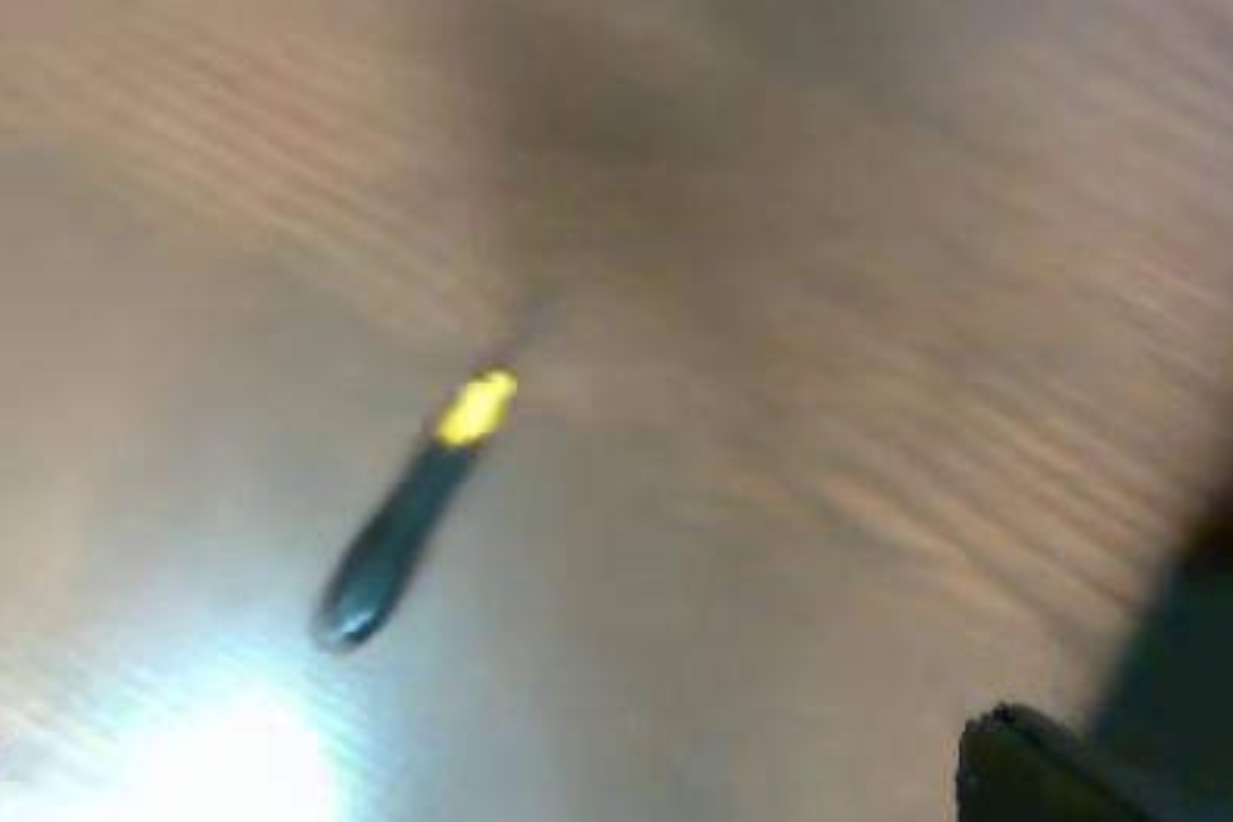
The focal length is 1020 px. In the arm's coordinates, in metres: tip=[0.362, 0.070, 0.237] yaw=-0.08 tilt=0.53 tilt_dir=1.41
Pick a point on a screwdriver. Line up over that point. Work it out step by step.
Screwdriver: pixel (381, 562)
Where the gripper would land: (436, 552)
Gap right in the image ≈ -0.018 m
Gap up in the image ≈ -0.001 m
Image right, in the arm's axes = (cos(yaw), sin(yaw)) = (cos(-0.08), sin(-0.08)) = (0.997, -0.080)
Image up, in the arm's axes = (-sin(yaw), cos(yaw)) = (0.080, 0.997)
Move = gap right × image right + gap up × image up = -0.018 × (0.997, -0.080) + (-0.001) × (0.080, 0.997) = (-0.018, 0.000) m
New position = tip + move = (0.362, 0.070) + (-0.018, 0.000) = (0.344, 0.070) m
Length of the move = √((-0.018)² + 0.000²) = 0.018 m
Lined up before moving (within 0.02 m)? 0.018 < 0.02, so yes
